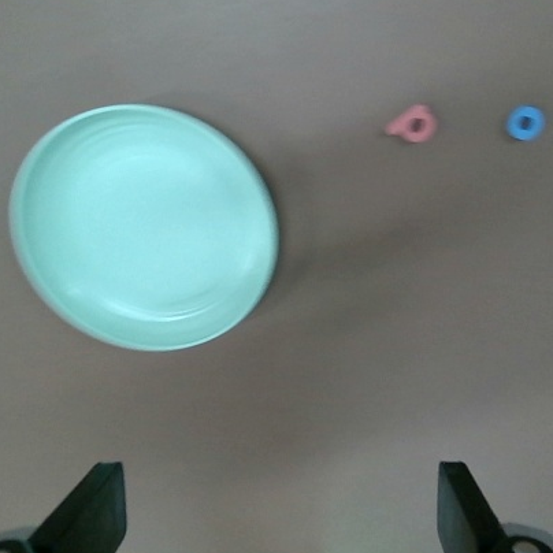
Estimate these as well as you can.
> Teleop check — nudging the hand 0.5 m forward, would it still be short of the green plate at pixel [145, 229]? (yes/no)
No.
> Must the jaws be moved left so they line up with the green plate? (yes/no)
Yes.
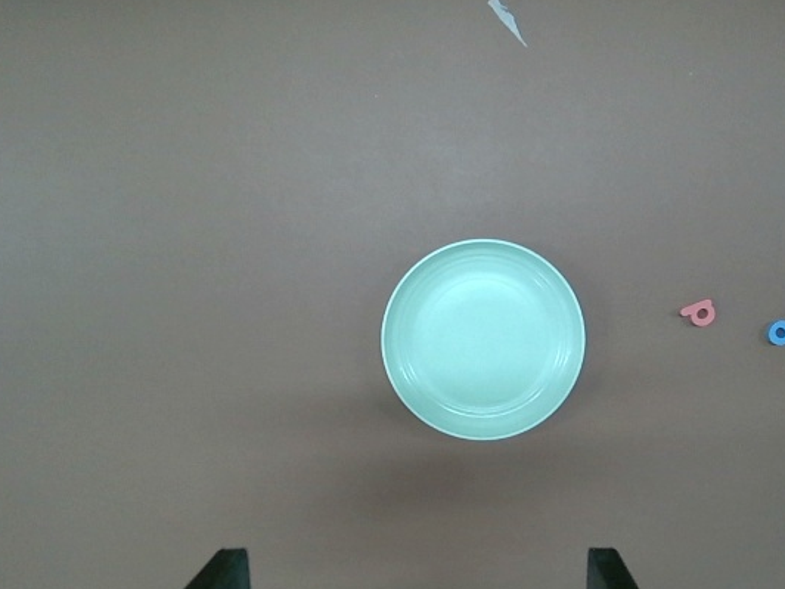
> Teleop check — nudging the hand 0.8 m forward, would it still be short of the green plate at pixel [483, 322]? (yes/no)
No.
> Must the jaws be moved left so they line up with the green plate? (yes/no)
No.
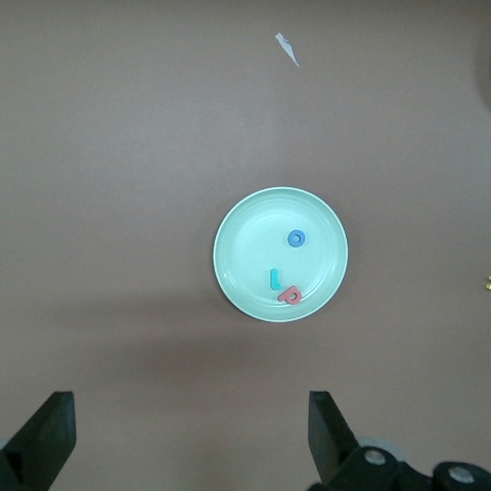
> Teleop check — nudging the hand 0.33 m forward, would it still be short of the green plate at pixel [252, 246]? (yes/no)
Yes.
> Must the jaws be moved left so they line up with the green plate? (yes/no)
No.
